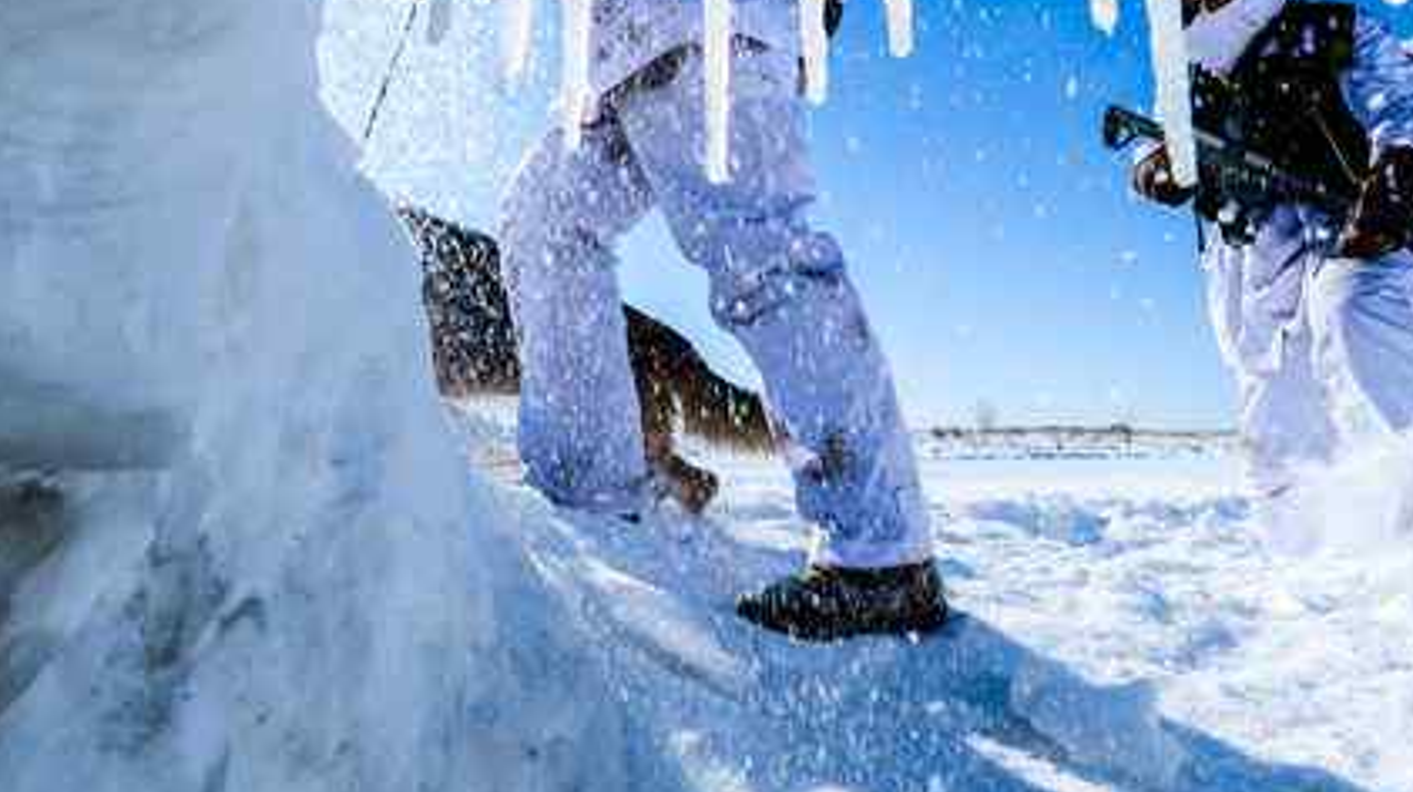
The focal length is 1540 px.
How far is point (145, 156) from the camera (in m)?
0.987
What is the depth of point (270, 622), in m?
1.146
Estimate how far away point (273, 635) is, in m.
1.145
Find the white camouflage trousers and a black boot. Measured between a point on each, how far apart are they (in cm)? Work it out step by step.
White camouflage trousers: pixel (743, 300), depth ≈ 217.3 cm
Black boot: pixel (850, 602), depth ≈ 205.2 cm
Gap in the image plane ≈ 41.7 cm
Depth gap = 217.3 − 205.2 = 12.1 cm
Straight-line distance = √(gap in the image plane² + depth gap²) = √(41.7² + 12.1²) = 43.4 cm
